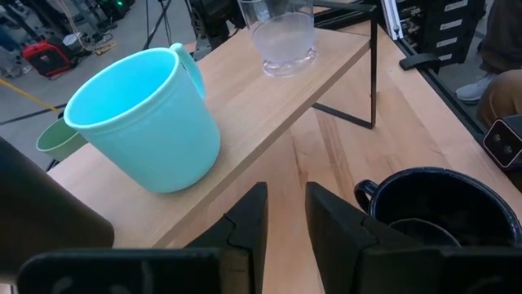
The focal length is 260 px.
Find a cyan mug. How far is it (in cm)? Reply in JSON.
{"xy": [136, 110], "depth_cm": 15.4}
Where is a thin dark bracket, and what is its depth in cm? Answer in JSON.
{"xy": [369, 11], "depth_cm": 26.8}
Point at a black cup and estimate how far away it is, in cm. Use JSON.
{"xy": [432, 194], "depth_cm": 25.3}
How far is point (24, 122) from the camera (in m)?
2.999
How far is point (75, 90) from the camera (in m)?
3.199
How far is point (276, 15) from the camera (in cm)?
23.5
